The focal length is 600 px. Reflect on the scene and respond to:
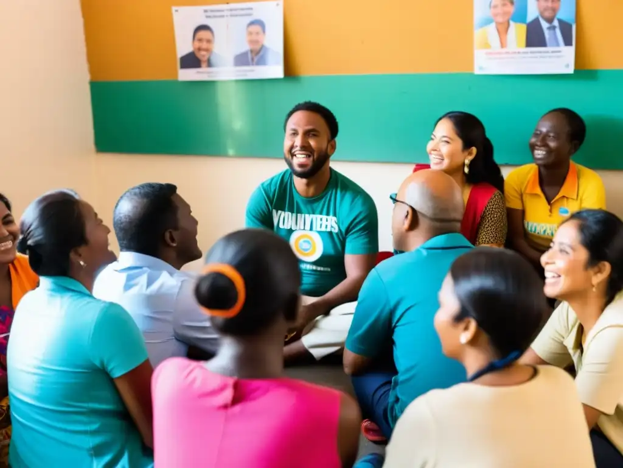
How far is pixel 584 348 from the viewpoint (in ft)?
5.06

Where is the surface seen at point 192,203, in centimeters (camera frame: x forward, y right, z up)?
(367, -73, 18)

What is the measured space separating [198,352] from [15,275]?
0.69m

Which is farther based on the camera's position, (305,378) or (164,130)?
(164,130)

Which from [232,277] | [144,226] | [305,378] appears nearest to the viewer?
[232,277]

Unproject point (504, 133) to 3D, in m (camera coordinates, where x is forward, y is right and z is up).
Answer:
(2.89, 0.93, 0.48)

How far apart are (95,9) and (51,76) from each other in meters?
0.49

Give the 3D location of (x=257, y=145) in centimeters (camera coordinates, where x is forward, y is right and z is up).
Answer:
(340, -31, 50)

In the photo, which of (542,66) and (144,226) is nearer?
(144,226)

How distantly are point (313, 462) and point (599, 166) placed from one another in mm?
2300

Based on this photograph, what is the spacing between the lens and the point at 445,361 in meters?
1.52

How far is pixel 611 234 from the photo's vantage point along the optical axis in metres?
1.49

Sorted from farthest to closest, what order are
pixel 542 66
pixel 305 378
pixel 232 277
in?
pixel 542 66 → pixel 305 378 → pixel 232 277

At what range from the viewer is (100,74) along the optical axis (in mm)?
3695

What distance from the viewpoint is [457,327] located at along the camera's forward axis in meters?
1.13

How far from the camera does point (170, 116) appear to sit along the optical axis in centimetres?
356

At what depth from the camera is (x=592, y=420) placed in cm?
142

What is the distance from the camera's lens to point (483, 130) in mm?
2750

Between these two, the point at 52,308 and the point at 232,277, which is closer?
the point at 232,277

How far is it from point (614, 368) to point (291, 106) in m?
2.25

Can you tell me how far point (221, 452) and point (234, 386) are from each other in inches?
4.4

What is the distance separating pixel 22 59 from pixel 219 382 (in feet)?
9.72

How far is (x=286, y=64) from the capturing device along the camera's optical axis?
10.5 feet
